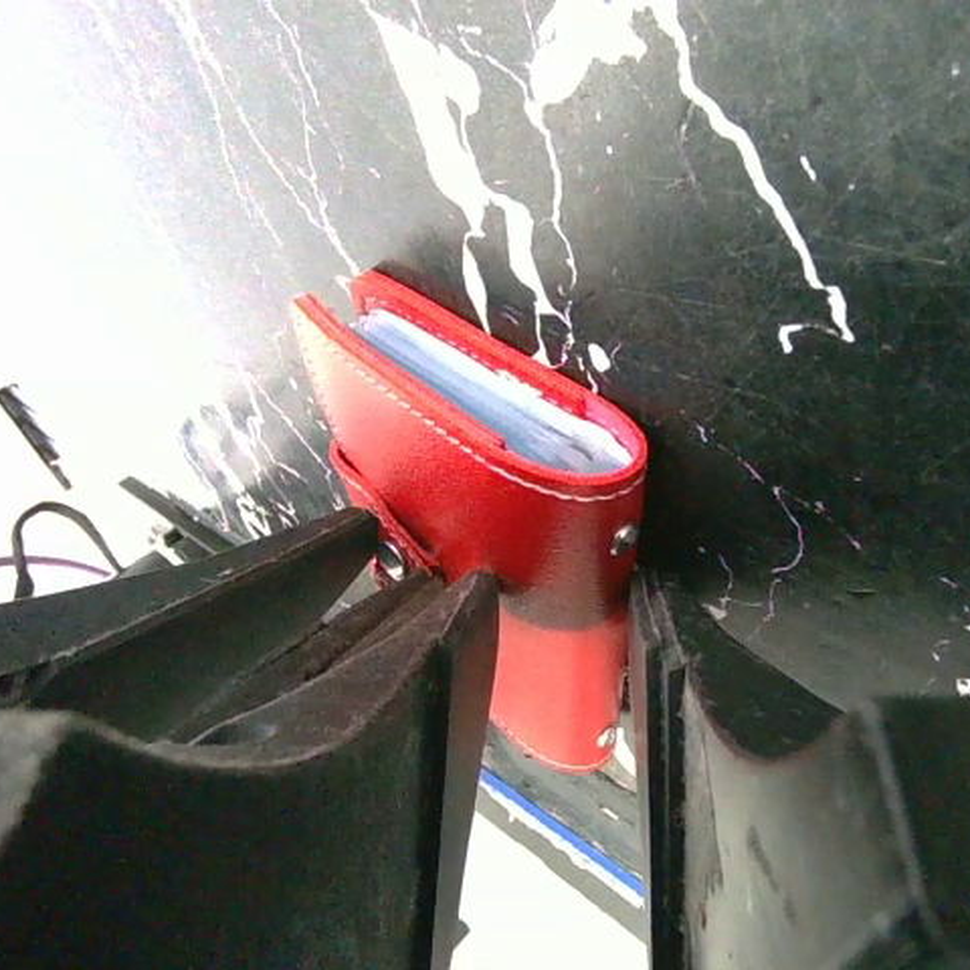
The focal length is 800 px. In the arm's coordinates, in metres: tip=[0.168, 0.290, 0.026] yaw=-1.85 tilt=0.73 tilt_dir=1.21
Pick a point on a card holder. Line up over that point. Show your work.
Card holder: pixel (463, 506)
Where the gripper would land: (562, 582)
Offset right in the image ≈ -0.014 m
Offset up in the image ≈ 0.019 m
Image right, in the arm's axes = (cos(yaw), sin(yaw)) = (cos(-1.85), sin(-1.85)) = (-0.276, -0.961)
Image up, in the arm's axes = (-sin(yaw), cos(yaw)) = (0.961, -0.276)
Move = offset right × image right + offset up × image up = -0.014 × (-0.276, -0.961) + 0.019 × (0.961, -0.276) = (0.022, 0.008) m
Target = tip + move = (0.168, 0.290) + (0.022, 0.008) = (0.190, 0.298) m
Length of the move = √(0.022² + 0.008²) = 0.023 m
Lined up before the move (within 0.02 m)? 0.023 ≥ 0.02, so no
